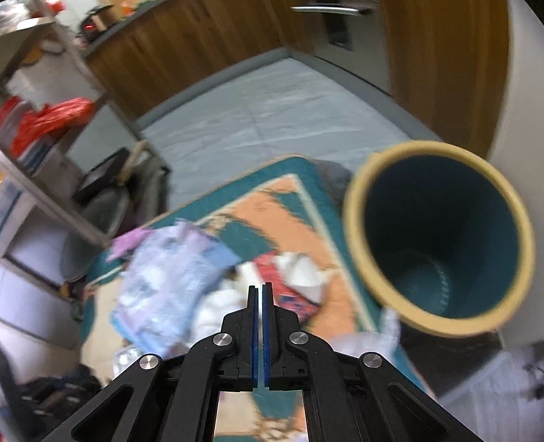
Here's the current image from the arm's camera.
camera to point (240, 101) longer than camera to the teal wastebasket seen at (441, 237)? yes
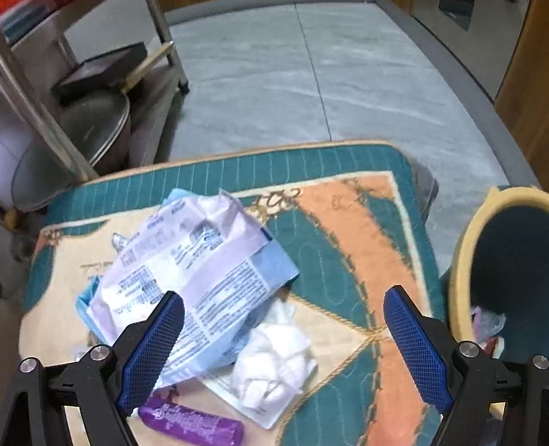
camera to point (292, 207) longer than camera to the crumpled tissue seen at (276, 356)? yes
